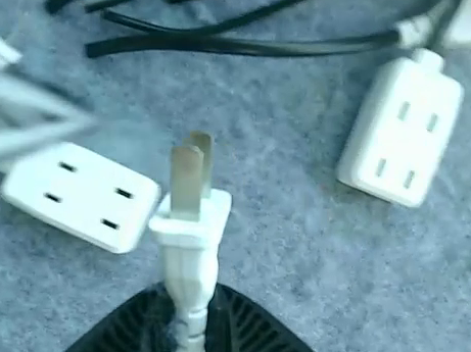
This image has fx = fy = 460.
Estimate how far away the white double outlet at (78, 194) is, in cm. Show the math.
Actual size ≈ 2.9 cm
Edges: (61, 230), (97, 154)
Apparent size = √((97 − 61)² + (230 − 154)²) = 84 px
Depth = focal length × actual size / apparent size = 460 × 2.9 / 84 = 15.9 cm
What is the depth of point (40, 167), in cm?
16.0
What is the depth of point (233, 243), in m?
0.183
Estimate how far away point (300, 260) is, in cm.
18.6
